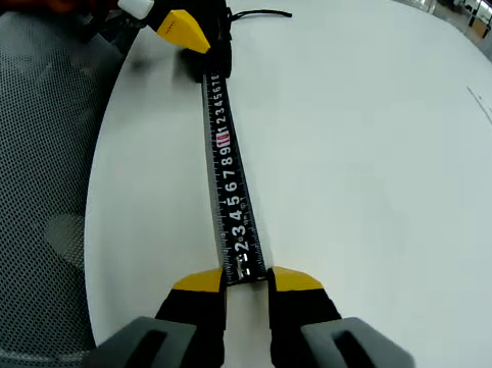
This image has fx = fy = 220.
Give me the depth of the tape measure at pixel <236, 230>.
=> around 0.127 metres
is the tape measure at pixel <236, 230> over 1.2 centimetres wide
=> yes
